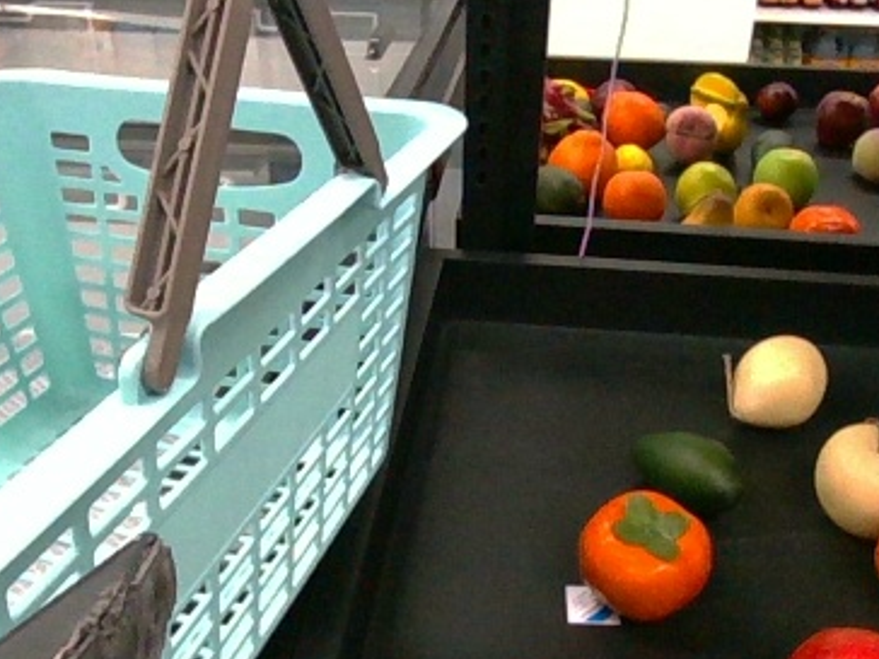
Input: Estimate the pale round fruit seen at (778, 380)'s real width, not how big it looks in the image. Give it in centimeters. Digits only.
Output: 8.1
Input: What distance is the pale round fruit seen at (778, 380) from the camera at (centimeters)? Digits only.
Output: 80.7
